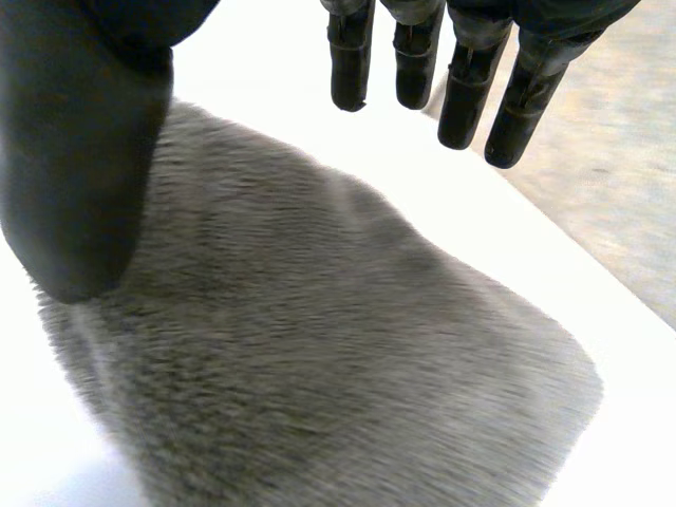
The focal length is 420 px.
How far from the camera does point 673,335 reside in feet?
1.647

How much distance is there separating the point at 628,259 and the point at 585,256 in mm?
51

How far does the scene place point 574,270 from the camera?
1.714ft

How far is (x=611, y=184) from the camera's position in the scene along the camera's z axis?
58.6 cm

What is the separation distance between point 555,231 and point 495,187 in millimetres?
109

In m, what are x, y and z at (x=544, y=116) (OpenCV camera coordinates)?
(0.339, -0.215, 0.665)

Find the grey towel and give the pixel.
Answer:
(318,350)

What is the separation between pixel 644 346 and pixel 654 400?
101 millimetres

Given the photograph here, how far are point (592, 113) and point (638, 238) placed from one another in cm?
19.6

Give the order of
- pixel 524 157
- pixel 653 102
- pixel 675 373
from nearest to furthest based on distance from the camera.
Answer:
pixel 675 373
pixel 653 102
pixel 524 157

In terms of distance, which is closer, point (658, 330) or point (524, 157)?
point (658, 330)

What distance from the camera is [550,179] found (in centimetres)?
65.4

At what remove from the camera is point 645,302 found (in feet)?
1.784

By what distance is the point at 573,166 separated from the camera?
2.058 feet

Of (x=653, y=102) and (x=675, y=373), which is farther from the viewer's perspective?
(x=653, y=102)

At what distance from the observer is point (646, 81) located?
1.828 ft

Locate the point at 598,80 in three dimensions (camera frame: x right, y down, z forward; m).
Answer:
(0.388, -0.249, 0.605)

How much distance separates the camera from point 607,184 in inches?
23.16
